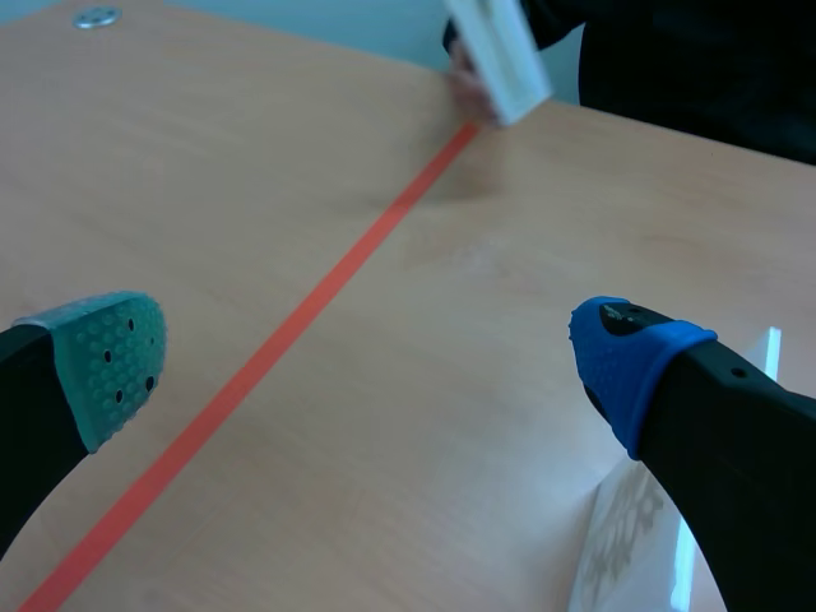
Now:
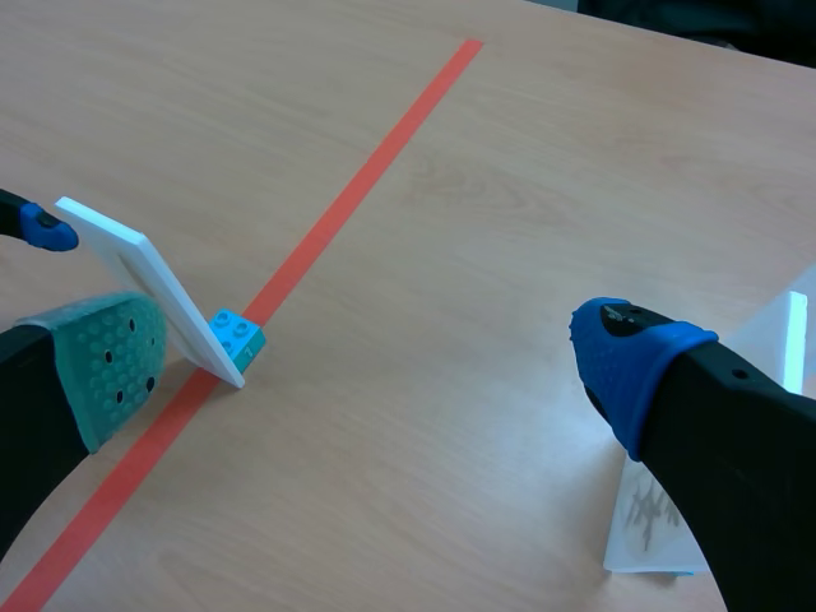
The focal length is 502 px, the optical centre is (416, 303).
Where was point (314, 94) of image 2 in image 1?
[323, 170]
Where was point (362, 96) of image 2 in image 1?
[367, 172]
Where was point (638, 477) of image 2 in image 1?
[598, 534]
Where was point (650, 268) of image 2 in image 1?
hidden
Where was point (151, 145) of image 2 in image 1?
[174, 212]
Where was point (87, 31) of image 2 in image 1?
[129, 109]
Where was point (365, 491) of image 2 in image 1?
[342, 541]
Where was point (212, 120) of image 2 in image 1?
[230, 190]
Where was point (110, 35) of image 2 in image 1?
[148, 113]
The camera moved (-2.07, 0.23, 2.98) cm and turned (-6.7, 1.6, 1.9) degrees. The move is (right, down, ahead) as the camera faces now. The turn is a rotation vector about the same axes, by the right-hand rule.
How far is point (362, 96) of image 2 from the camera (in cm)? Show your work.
Same point in image 1: (367, 172)
Lens distortion: small
Without the rotation = (367, 172) rotated by (6.7, -1.6, -1.9) degrees = (345, 109)
Parallax in x = 345 - 362 = -17 px
Pixels from centre = 345 - 416 = -71 px
Depth = (focal length * move right - pixels from centre * move ahead) / parallax = (502 * (-2.07) - (-71) * 2.98) / (-17) = (-1039.14 - (-211.58)) / (-17) = -827.56 / (-17) = 48.7 cm
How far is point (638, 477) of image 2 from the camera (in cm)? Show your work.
Same point in image 1: (598, 534)
Lens distortion: small
Without the rotation = (598, 534) rotated by (6.7, -1.6, -1.9) degrees = (581, 459)
Parallax in x = 581 - 638 = -57 px
Pixels from centre = 581 - 416 = 165 px
Depth = (focal length * move right - pixels from centre * move ahead) / parallax = (502 * (-2.07) - 165 * 2.98) / (-57) = (-1039.14 - 491.7) / (-57) = -1530.84 / (-57) = 26.9 cm
